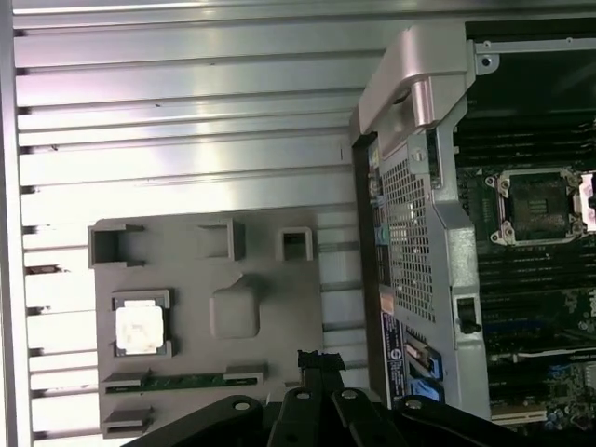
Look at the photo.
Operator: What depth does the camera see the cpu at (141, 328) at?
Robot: 0.340 metres
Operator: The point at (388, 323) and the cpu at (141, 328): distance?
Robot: 0.233 metres
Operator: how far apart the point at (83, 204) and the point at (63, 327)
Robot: 0.122 metres
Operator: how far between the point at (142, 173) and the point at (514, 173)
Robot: 0.371 metres
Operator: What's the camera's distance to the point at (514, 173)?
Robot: 0.363 metres
